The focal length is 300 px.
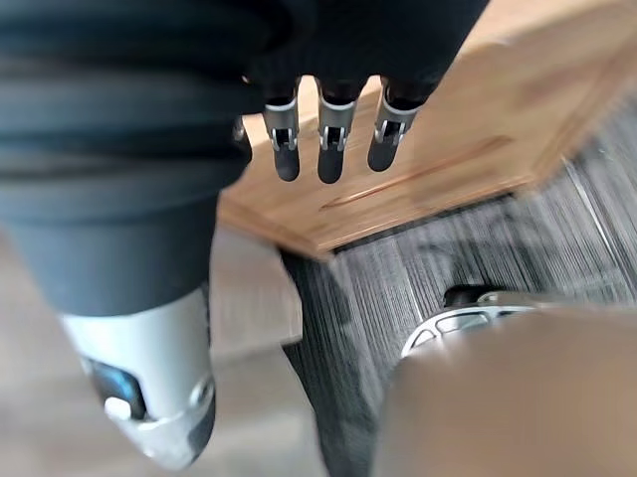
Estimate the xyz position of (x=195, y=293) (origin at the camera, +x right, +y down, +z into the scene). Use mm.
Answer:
(-27, 10, 70)

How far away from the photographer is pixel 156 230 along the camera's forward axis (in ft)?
0.18

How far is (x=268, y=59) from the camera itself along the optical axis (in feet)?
0.20

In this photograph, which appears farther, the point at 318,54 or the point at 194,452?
the point at 194,452

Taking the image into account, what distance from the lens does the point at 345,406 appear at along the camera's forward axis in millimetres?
654

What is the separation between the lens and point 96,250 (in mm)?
54

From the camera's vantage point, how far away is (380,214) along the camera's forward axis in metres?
0.53

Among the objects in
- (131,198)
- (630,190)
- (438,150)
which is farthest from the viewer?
(630,190)

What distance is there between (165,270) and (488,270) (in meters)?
0.67

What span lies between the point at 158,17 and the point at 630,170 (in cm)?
83.2

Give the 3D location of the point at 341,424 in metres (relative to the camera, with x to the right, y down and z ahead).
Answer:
(0.068, 0.380, 0.652)

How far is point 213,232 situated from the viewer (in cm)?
6.9

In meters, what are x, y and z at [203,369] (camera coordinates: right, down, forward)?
(-0.028, 0.031, 0.079)

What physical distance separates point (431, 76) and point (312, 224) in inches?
16.78

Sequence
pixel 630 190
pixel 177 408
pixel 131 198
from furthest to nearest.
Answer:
pixel 630 190, pixel 177 408, pixel 131 198

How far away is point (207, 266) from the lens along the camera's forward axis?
0.07 m

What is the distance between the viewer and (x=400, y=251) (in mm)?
663

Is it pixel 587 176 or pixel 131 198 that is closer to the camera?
pixel 131 198

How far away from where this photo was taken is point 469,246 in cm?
62.4

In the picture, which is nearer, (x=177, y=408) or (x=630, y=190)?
(x=177, y=408)

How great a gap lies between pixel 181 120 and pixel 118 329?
4.5cm

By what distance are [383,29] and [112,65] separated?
49 mm

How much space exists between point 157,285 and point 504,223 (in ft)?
2.29
